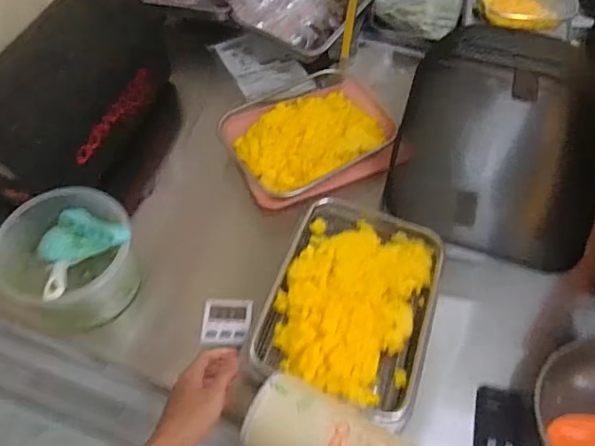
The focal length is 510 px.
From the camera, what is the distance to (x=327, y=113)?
3.042 ft

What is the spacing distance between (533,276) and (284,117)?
2.370 feet

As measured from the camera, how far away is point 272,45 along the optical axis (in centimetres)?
105.5

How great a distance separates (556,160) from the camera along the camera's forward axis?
1115mm

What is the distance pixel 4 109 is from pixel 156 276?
97.9 cm

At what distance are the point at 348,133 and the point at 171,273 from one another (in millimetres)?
980

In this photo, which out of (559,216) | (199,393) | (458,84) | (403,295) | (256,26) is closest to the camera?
(199,393)

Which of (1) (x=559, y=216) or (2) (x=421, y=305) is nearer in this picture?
(2) (x=421, y=305)

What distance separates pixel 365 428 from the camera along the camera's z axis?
52.6 cm

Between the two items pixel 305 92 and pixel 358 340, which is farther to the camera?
pixel 305 92

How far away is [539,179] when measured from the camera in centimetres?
116.8

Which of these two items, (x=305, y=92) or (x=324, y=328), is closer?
(x=324, y=328)

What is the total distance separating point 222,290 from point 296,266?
3.326 ft

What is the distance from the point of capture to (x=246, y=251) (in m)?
1.727

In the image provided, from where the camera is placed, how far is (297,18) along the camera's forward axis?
1.011 meters

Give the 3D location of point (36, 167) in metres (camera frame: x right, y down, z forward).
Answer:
(-0.411, -0.089, 0.808)

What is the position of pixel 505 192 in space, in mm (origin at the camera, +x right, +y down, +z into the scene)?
(519, -77, 1269)

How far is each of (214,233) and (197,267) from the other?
125 mm

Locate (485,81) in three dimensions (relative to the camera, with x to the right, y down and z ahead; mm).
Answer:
(456, -344, 1221)

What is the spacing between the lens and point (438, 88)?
1.284 m

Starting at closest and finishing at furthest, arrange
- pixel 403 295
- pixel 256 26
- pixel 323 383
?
1. pixel 323 383
2. pixel 403 295
3. pixel 256 26

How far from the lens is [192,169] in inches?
64.42

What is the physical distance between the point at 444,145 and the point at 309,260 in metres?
0.719
